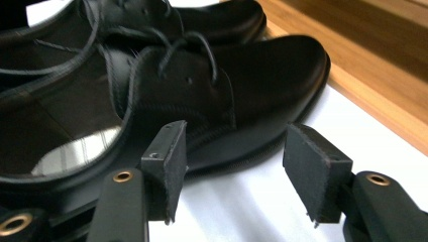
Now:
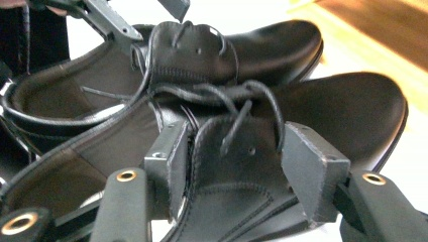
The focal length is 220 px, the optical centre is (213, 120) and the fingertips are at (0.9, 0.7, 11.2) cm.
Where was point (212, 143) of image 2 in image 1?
[150, 66]
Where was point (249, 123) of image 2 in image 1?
[184, 56]
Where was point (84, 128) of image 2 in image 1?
[39, 76]
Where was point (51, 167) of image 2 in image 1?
[9, 108]
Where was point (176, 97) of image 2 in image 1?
[119, 36]
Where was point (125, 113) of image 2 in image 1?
[79, 62]
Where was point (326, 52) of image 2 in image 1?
[271, 29]
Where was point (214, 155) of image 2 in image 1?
[153, 77]
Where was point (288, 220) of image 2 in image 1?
[228, 151]
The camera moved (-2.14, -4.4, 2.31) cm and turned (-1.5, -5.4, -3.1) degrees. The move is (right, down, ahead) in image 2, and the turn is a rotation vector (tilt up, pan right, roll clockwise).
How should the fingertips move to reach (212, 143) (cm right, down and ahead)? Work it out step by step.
Match in image 1: (150, 66)
Lens distortion: small
Without the rotation = (150, 66) rotated by (1.5, 5.4, 3.1) degrees = (175, 58)
Disparity in y = 58 - 143 = -85 px
Pixels from centre = 58 - 120 = -62 px
Depth = (focal length × move down - pixels from centre × move ahead) / disparity = (220 × (-4.4) - (-62) × 2.31) / (-85) = (-968 - (-143.22)) / (-85) = -824.78 / (-85) = 9.7 cm
Right of the camera = (x - centre x) × depth / focal length = (212 - 213) × 9.7 / 220 = 0.0 cm
Down from the camera = (y - centre y) × depth / focal length = (143 - 120) × 9.7 / 220 = 1.0 cm
From the fingertips = (right, down, depth) - fingertips = (0.0, 1.0, 9.7) - (0.9, 0.7, 11.2) = (-0.9, 0.3, -1.5) cm
Between the fingers? yes
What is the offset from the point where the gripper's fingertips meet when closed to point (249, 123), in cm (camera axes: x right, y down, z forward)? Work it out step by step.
Match in image 1: (184, 56)
Lens distortion: small
Without the rotation = (184, 56) rotated by (1.5, 5.4, 3.1) degrees = (208, 49)
Disparity in y = 49 - 123 = -74 px
Pixels from centre = 49 - 120 = -71 px
Depth = (focal length × move down - pixels from centre × move ahead) / disparity = (220 × (-4.4) - (-71) × 2.31) / (-74) = (-968 - (-164.01)) / (-74) = -803.99 / (-74) = 10.9 cm
Right of the camera = (x - centre x) × depth / focal length = (249 - 213) × 10.9 / 220 = 1.8 cm
Down from the camera = (y - centre y) × depth / focal length = (123 - 120) × 10.9 / 220 = 0.1 cm
From the fingertips = (right, down, depth) - fingertips = (1.8, 0.1, 10.9) - (0.9, 0.7, 11.2) = (0.9, -0.6, -0.3) cm
Between the fingers? yes
